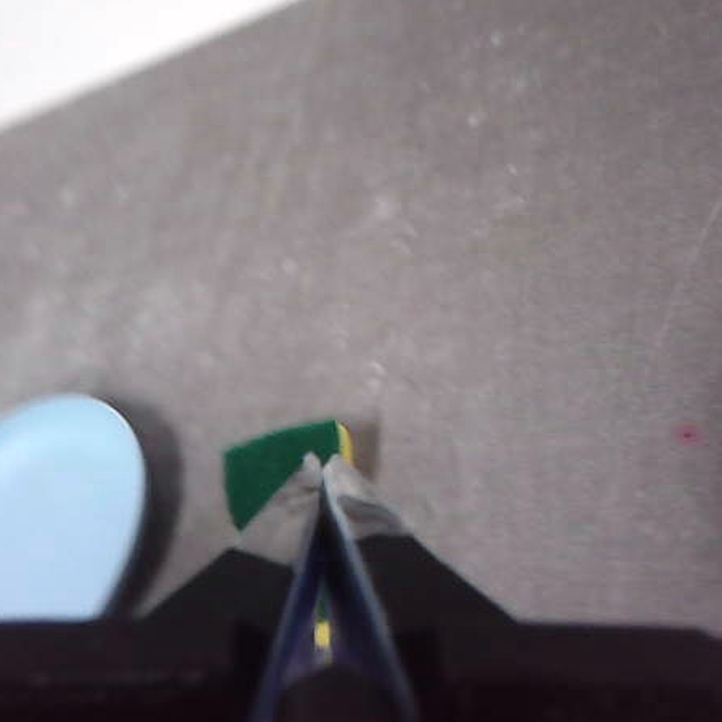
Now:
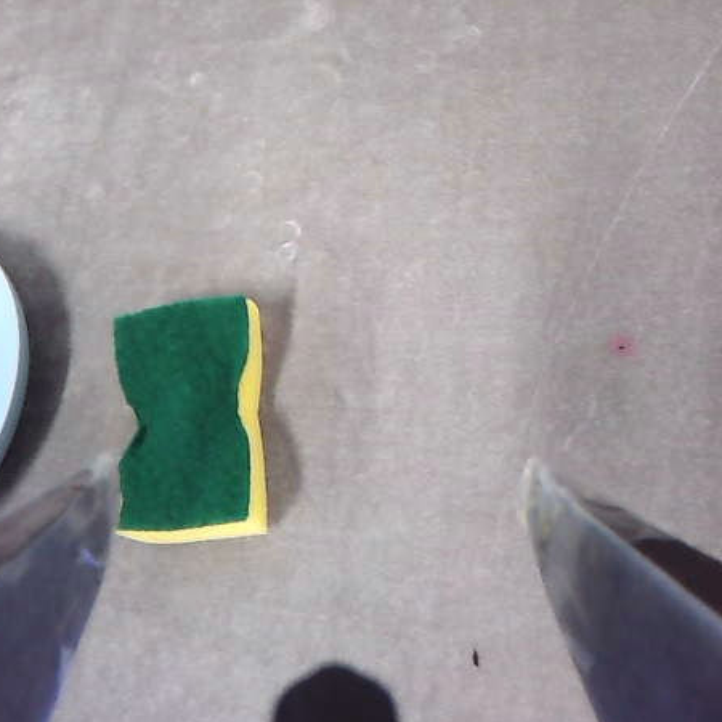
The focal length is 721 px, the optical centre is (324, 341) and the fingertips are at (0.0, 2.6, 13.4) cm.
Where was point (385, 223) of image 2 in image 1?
[456, 355]
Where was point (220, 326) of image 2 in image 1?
[314, 445]
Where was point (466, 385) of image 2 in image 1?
[544, 485]
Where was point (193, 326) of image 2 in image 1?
[291, 449]
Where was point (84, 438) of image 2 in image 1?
[194, 568]
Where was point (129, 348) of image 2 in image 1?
[235, 475]
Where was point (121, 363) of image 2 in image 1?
[228, 490]
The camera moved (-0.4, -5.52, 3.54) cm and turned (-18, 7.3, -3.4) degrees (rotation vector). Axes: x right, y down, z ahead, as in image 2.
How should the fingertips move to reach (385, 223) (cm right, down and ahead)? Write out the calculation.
Same point in image 1: (456, 355)
Lens distortion: small
Without the rotation = (456, 355) rotated by (18, -7.3, 3.4) degrees = (371, 129)
Parallax in y = 129 - 223 = -94 px
Pixels from centre = 129 - 341 = -212 px
Depth = (focal length * move down - pixels from centre * move ahead) / parallax = (721 * (-5.52) - (-212) * 3.54) / (-94) = (-3979.92 - (-750.48)) / (-94) = -3229.44 / (-94) = 34.4 cm
Right of the camera = (x - centre x) * depth / focal length = (385 - 324) * 34.4 / 721 = 2.9 cm
Down from the camera = (y - centre y) * depth / focal length = (223 - 341) * 34.4 / 721 = -5.6 cm
Offset = (right, down, depth) - fingertips = (2.9, -5.6, 34.4) - (0.0, 2.6, 13.4) = (2.9, -8.2, 21.0) cm
If I closed now, would that point be between the fingertips? no
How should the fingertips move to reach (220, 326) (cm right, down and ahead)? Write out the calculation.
Same point in image 1: (314, 445)
Lens distortion: small
Without the rotation = (314, 445) rotated by (18, -7.3, 3.4) degrees = (221, 213)
Parallax in y = 213 - 326 = -113 px
Pixels from centre = 213 - 341 = -128 px
Depth = (focal length * move down - pixels from centre * move ahead) / parallax = (721 * (-5.52) - (-128) * 3.54) / (-113) = (-3979.92 - (-453.12)) / (-113) = -3526.8 / (-113) = 31.2 cm
Right of the camera = (x - centre x) * depth / focal length = (220 - 324) * 31.2 / 721 = -4.5 cm
Down from the camera = (y - centre y) * depth / focal length = (326 - 341) * 31.2 / 721 = -0.6 cm
Offset = (right, down, depth) - fingertips = (-4.5, -0.6, 31.2) - (0.0, 2.6, 13.4) = (-4.5, -3.2, 17.8) cm
If I closed now, would that point be between the fingertips? no
